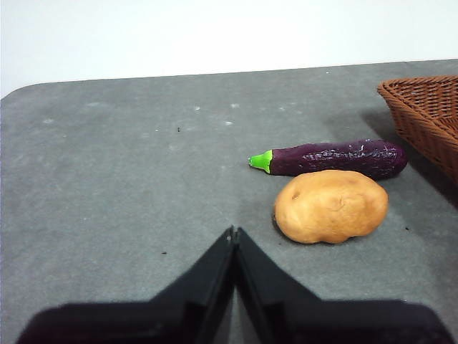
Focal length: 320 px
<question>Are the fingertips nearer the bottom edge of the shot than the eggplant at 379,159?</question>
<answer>Yes</answer>
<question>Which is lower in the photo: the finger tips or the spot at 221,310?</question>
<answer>The spot at 221,310</answer>
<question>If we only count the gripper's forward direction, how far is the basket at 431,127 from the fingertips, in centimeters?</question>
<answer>21.7 cm</answer>
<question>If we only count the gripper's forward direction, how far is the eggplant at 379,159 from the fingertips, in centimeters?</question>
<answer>21.6 cm</answer>
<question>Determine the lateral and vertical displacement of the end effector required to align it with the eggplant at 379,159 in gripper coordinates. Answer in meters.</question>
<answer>Right: 0.155 m and down: 0.037 m</answer>
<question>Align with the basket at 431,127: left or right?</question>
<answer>Right</answer>
